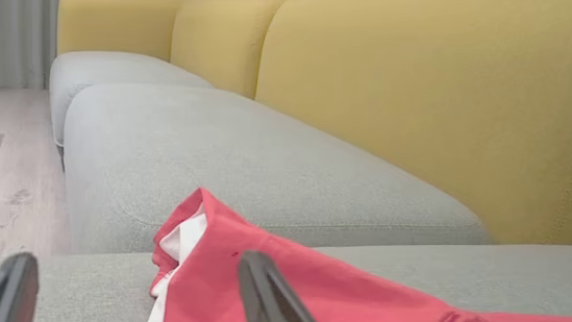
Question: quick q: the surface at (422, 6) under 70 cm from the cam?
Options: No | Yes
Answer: No

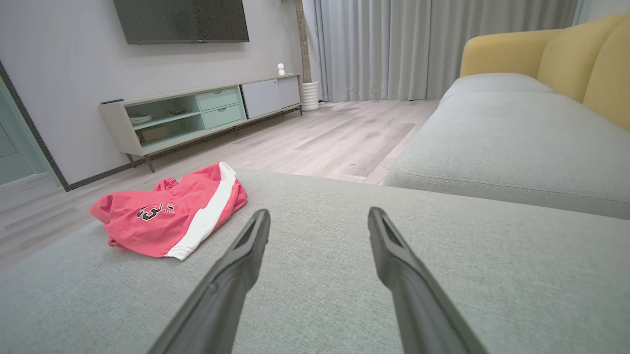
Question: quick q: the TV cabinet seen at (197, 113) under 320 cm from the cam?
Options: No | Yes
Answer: Yes

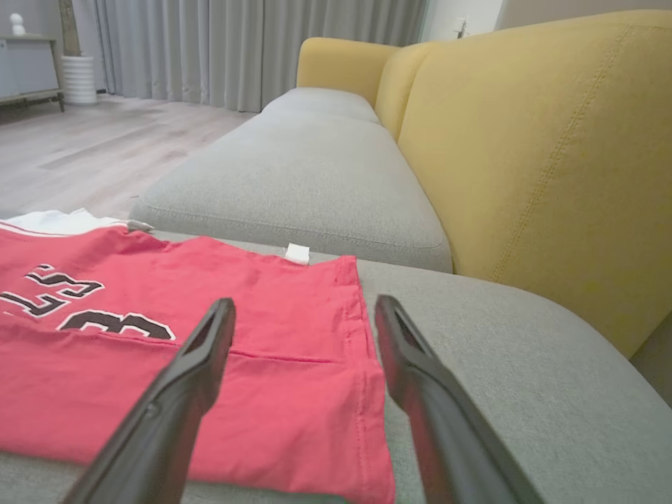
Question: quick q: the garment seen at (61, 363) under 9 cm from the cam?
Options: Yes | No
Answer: No

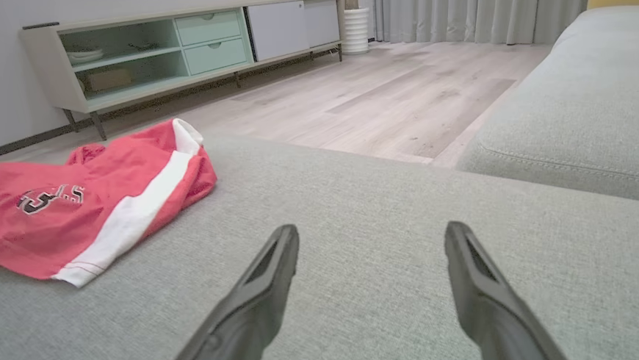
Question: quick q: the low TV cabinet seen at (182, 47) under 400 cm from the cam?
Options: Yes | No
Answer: Yes

